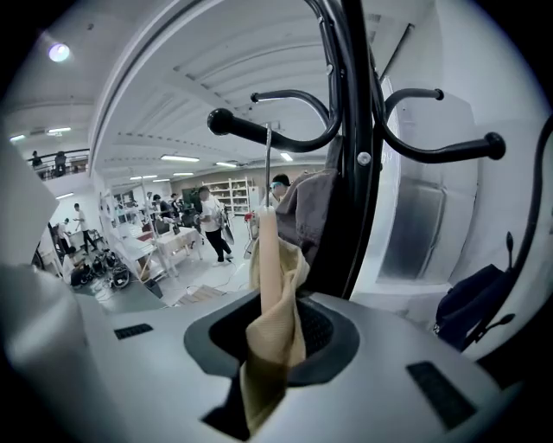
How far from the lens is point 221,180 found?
499.3 cm

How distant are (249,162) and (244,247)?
10.915 feet

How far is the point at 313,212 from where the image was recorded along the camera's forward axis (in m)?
0.135

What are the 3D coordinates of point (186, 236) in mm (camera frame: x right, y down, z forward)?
(-1903, 301, 2425)

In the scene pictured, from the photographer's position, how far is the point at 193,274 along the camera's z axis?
2242 millimetres

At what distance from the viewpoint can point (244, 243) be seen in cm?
355.8

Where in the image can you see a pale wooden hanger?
[268, 252]

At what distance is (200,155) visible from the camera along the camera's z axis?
341.7 cm

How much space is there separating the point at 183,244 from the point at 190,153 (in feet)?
8.591

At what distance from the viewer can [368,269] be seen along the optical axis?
1.390ft

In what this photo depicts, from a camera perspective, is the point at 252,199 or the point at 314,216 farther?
the point at 252,199

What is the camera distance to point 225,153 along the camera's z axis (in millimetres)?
3952

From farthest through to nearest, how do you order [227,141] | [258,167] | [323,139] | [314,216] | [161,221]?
[258,167]
[227,141]
[161,221]
[314,216]
[323,139]

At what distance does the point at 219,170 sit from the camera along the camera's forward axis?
477.1 centimetres

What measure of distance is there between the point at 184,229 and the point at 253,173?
3406 millimetres

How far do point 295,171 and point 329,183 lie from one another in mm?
4824

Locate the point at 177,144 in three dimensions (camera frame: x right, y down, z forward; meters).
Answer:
(-2.483, -1.943, 2.526)

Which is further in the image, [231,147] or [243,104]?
[231,147]
